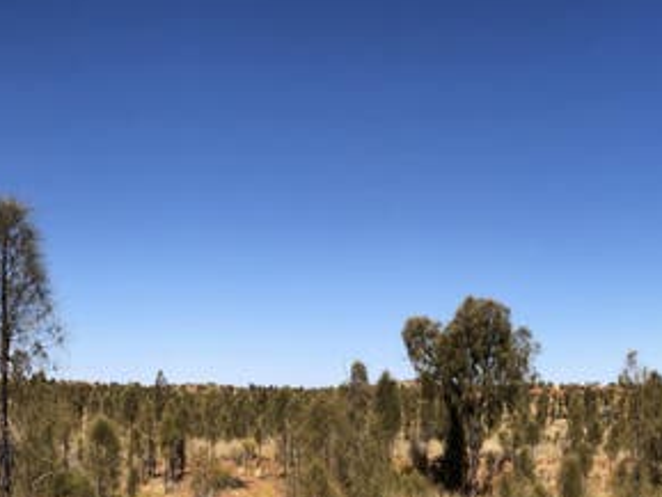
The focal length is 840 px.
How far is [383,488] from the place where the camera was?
17.2 meters

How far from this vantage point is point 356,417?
19.8m

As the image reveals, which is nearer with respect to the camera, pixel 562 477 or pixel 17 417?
pixel 17 417

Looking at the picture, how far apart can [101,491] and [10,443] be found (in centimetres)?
1420

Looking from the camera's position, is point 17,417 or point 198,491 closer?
point 17,417

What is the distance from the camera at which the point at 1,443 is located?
37.1 ft

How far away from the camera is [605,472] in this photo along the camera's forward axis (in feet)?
119

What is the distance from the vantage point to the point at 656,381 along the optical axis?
32.3 meters

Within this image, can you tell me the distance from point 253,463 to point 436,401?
1415 centimetres

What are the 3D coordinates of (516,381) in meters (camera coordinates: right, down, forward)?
(6.84, 4.81, 30.72)

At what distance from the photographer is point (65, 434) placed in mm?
34990

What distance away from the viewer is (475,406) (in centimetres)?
3085

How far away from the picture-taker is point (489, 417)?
31.0m

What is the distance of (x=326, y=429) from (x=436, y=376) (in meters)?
14.9

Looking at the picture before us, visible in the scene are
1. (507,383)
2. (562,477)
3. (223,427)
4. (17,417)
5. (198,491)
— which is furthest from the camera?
(223,427)

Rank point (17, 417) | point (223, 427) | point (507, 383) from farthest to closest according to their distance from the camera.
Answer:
point (223, 427) > point (507, 383) > point (17, 417)

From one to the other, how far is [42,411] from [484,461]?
26.1m

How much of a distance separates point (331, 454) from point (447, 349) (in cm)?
1457

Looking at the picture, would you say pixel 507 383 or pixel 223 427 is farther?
pixel 223 427

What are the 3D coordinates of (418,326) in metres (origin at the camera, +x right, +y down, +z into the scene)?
(3.40, 2.94, 32.27)

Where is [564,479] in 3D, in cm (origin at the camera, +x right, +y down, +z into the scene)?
(596, 582, 2142)

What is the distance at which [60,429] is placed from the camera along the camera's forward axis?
31866 millimetres

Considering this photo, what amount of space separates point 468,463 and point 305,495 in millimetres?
16633
